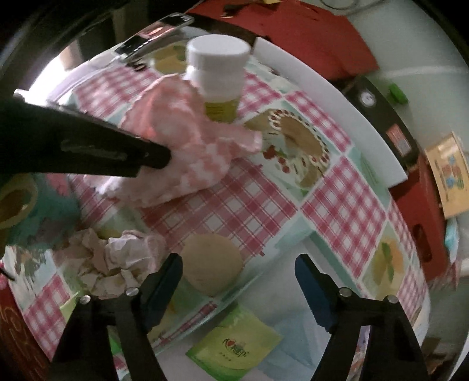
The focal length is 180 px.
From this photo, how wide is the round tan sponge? 5.1 cm.
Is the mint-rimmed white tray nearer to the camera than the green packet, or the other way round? The green packet.
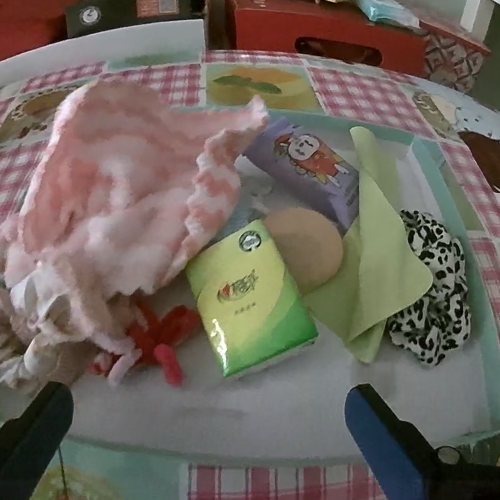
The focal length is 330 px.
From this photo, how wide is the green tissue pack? 4.6 cm.
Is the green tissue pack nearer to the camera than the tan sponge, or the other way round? The green tissue pack.
